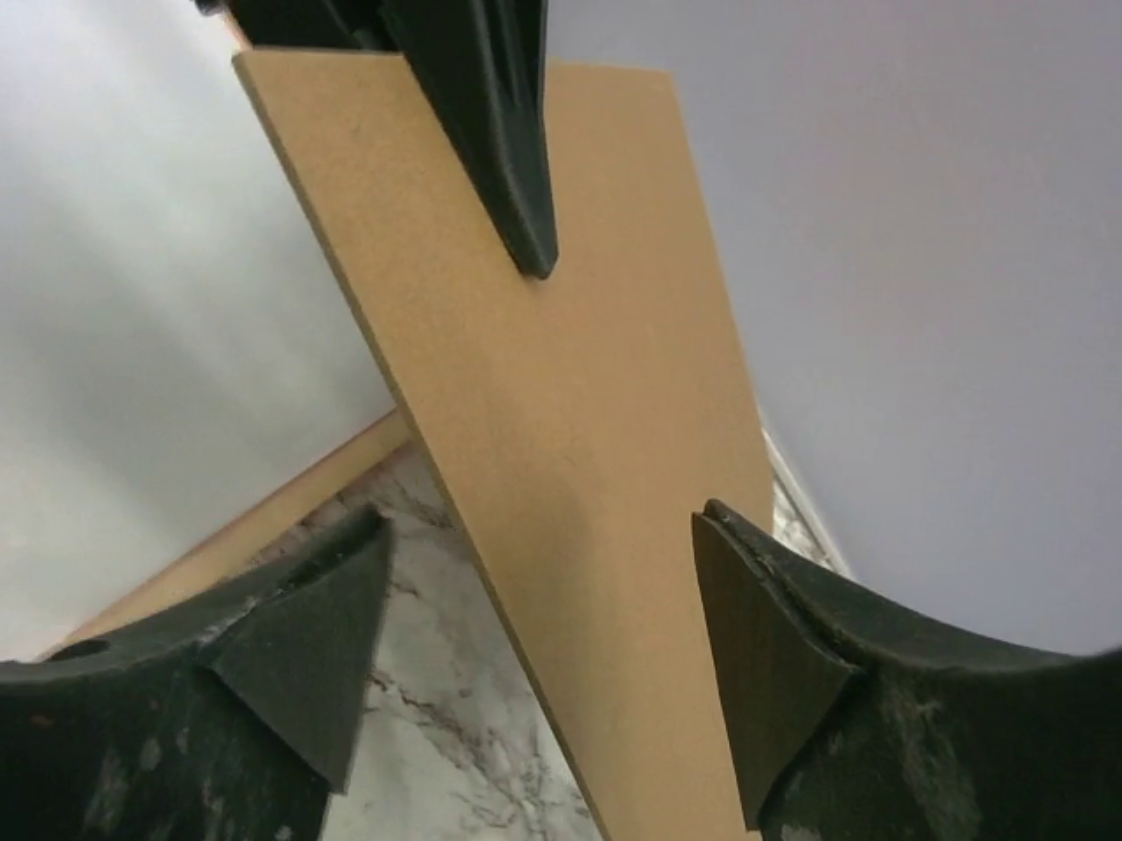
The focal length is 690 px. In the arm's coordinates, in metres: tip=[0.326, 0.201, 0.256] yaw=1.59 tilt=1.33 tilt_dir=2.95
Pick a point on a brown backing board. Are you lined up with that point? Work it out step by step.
Brown backing board: pixel (579, 407)
Going straight down, the gripper lands at: (530, 518)
Offset right in the picture ≈ 0.023 m
Offset up in the picture ≈ 0.036 m
Picture right, in the arm's axes = (cos(yaw), sin(yaw)) = (cos(1.59), sin(1.59)) = (-0.019, 1.000)
Picture up, in the arm's axes = (-sin(yaw), cos(yaw)) = (-1.000, -0.019)
Move = offset right × picture right + offset up × picture up = 0.023 × (-0.019, 1.000) + 0.036 × (-1.000, -0.019) = (-0.036, 0.022) m
New position = tip + move = (0.326, 0.201) + (-0.036, 0.022) = (0.290, 0.223) m
Length of the move = √((-0.036)² + 0.022²) = 0.042 m
Lined up (within 0.02 m)? 0.042 ≥ 0.02, so no
